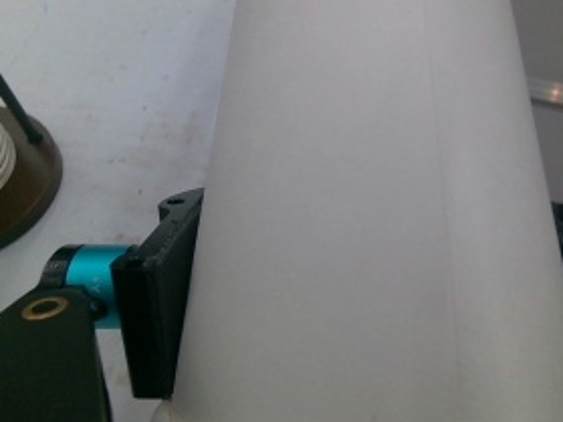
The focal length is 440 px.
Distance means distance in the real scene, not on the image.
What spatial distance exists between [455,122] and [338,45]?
2.7cm

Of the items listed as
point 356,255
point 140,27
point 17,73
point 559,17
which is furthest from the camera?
point 559,17

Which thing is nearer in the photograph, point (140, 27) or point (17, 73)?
point (17, 73)

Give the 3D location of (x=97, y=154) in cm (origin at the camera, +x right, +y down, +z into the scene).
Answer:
(-11.4, -3.5, 28.3)

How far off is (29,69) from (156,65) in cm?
8.6

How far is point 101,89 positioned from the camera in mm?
314

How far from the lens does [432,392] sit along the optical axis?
63 millimetres

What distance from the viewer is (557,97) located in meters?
1.18

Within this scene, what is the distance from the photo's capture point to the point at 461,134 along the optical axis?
77 millimetres

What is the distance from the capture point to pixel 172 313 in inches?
3.13

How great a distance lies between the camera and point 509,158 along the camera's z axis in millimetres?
76

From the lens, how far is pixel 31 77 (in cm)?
31.7

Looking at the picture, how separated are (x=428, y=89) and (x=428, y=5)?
20 mm

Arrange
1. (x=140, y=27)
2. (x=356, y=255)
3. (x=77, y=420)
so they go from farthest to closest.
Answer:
(x=140, y=27), (x=356, y=255), (x=77, y=420)

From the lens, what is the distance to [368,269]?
71mm

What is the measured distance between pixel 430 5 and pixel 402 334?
0.07 meters

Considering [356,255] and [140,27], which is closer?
[356,255]

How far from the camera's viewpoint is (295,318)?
0.07m

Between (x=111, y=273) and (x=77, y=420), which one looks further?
(x=111, y=273)

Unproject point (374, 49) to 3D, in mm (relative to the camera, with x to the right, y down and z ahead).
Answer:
(18, -31, 84)

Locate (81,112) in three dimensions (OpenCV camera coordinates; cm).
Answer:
(-13.2, -6.6, 30.1)

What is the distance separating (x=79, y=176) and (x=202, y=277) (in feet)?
0.74

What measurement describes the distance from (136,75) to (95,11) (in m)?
0.09
